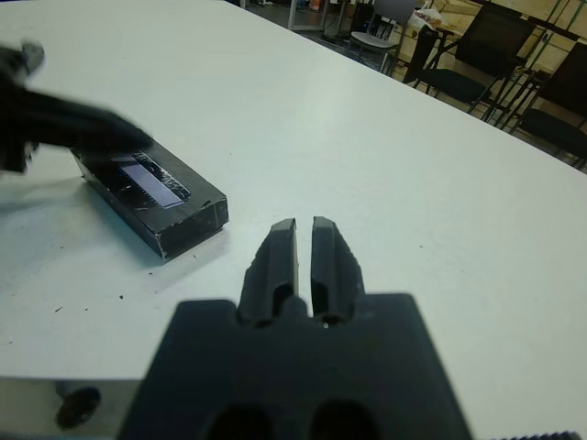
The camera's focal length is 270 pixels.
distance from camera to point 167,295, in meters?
0.169 meters
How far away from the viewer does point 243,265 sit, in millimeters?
194 millimeters
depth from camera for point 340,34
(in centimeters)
300.3 centimeters
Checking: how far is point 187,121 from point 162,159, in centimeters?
11.6 centimeters
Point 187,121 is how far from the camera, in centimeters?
30.5 centimeters
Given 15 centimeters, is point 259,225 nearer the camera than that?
no
